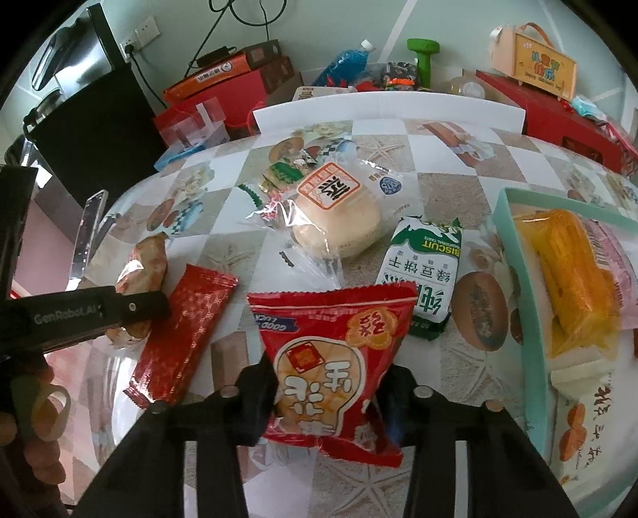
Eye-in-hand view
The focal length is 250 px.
Q1. Could you check if the teal tray at 507,239 is closer to the camera than 10 cm? Reply YES or NO.
A1. NO.

Q2. Out of the red patterned packet at 184,331 and the surface at 509,359, which is closer in?
A2. The surface at 509,359.

Q3. What's the camera's distance to the small green packet at 283,171, in cm?
A3. 19.2 cm.

Q4. Length of the straight line joining the teal tray at 507,239 and the red patterned packet at 184,331, in cm?
A4. 22.5 cm.

Q5. Say the depth of the beige packet at 144,263. In cm, please.
A5. 14.7 cm.

Q6. What is the distance between the red cracker packet at 331,331 and the beige packet at 144,263, measured point to point, in cm?
A6. 15.5 cm.

Q7. Can you tell me which is farther away, the surface at 149,381 or the surface at 369,312?
A7. The surface at 149,381.

